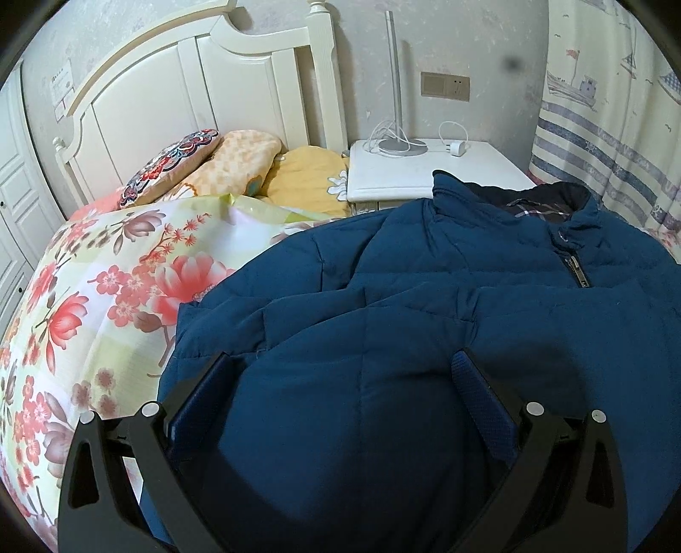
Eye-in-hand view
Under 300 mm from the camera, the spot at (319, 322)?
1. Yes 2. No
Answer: 1. Yes
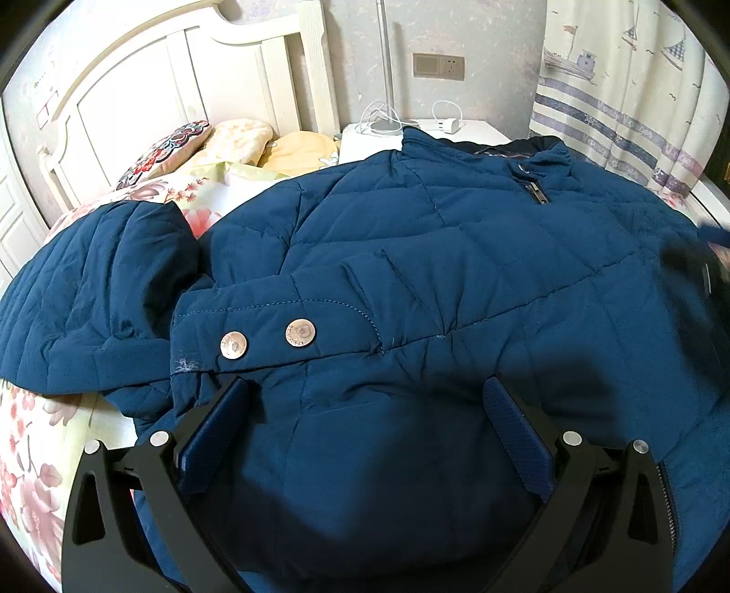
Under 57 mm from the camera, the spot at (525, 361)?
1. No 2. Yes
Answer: 1. No
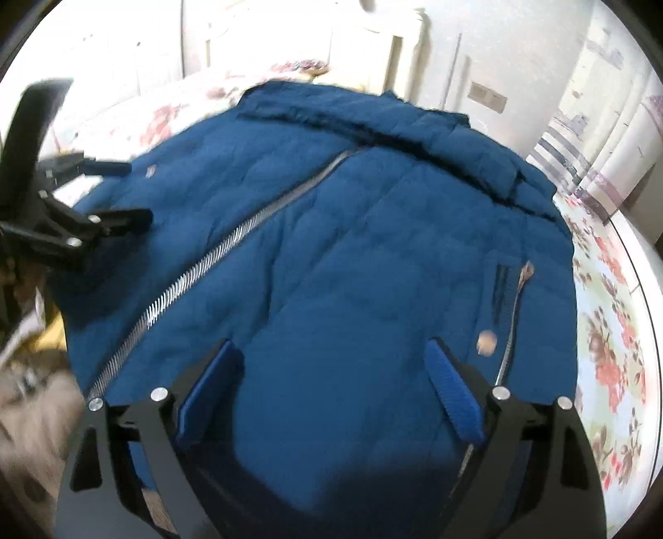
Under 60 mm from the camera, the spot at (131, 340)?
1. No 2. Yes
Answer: 1. No
